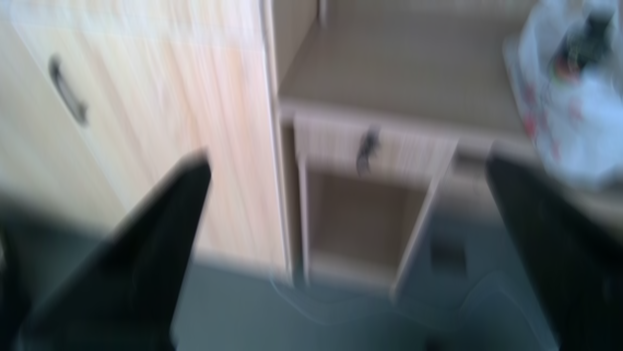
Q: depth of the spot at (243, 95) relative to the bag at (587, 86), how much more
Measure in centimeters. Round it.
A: 12
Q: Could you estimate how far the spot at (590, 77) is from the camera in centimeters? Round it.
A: 48
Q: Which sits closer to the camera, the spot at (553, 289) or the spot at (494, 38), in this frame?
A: spot at (553, 289)
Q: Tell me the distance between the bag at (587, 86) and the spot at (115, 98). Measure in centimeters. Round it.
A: 76
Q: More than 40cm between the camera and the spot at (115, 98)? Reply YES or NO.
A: YES
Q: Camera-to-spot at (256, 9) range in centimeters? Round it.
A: 50
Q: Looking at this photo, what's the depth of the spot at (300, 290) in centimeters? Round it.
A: 109
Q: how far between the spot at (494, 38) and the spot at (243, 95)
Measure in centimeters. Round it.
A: 55
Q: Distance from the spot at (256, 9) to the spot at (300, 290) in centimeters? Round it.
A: 83
